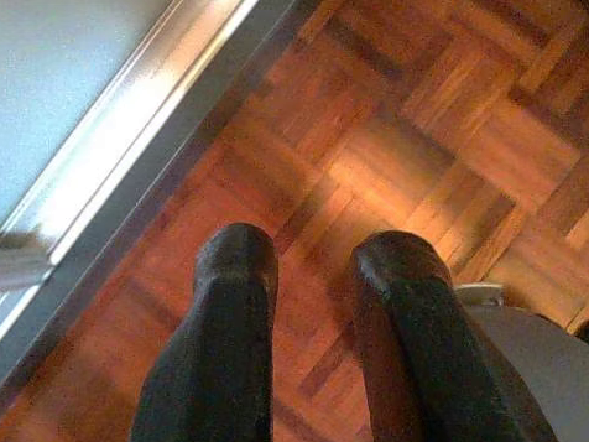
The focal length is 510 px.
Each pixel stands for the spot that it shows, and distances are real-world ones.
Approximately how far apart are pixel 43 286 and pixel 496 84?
2.078ft

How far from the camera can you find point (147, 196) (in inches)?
25.23

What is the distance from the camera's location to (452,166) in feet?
2.165

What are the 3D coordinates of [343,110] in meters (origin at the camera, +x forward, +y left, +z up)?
(0.666, -0.064, 0.145)

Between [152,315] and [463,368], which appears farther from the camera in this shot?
[152,315]

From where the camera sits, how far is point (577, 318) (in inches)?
25.43

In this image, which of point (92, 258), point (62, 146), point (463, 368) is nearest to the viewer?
point (463, 368)

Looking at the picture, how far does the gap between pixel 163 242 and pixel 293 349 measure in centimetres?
22.5

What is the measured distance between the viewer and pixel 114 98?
1.801ft

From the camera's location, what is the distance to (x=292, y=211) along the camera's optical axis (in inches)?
26.33

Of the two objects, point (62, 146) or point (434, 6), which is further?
point (434, 6)

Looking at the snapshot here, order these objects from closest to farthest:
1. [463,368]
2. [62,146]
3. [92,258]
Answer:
[463,368] < [62,146] < [92,258]

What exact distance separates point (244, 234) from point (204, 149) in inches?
23.52

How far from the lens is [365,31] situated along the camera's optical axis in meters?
0.671

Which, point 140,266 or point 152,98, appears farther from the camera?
point 140,266

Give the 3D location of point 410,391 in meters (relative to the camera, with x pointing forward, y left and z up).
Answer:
(0.064, -0.015, -0.022)

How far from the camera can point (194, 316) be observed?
71 millimetres

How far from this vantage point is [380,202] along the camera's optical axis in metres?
0.667

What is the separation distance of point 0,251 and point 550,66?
0.713 metres

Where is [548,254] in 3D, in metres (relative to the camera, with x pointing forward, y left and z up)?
(0.648, -0.325, -0.043)

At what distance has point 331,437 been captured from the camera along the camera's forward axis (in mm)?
651

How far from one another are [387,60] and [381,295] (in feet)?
2.104

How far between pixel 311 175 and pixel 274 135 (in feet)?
0.236
